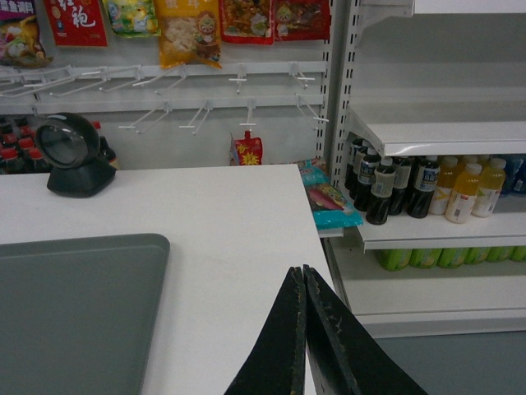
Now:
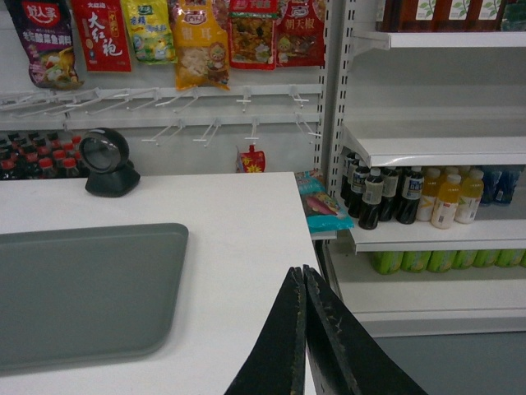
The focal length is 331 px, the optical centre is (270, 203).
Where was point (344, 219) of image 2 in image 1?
[352, 214]
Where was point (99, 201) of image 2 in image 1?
[64, 202]
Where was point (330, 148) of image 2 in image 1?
[334, 134]
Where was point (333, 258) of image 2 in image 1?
[336, 253]
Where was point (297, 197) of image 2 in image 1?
[301, 196]
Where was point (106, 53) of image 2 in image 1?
[76, 24]
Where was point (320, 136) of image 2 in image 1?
[324, 120]
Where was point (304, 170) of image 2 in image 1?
[305, 159]
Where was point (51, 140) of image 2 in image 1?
[19, 126]
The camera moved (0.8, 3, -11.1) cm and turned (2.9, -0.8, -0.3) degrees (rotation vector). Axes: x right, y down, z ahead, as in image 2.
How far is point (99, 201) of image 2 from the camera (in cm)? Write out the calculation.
Same point in image 1: (64, 202)
Lens distortion: small
With the camera's turn undone = (64, 202) rotated by (-2.9, 0.8, 0.3) degrees = (70, 218)
Shift in x = 70 − 99 = -29 px
Pixels from centre = 70 − 270 = -200 px
Depth = (focal length × move right − pixels from centre × move ahead) ÷ shift = (331 × 0.8 − (-200) × (-11.1)) ÷ (-29) = (264.8 − 2220) ÷ (-29) = -1955.2 ÷ (-29) = 67.4 cm
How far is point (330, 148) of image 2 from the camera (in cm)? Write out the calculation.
Same point in image 1: (334, 134)
Lens distortion: small
With the camera's turn undone = (334, 134) rotated by (-2.9, 0.8, 0.3) degrees = (339, 151)
Shift in x = 339 − 330 = 9 px, too small to triangulate
Depth ≈ 122.0 cm
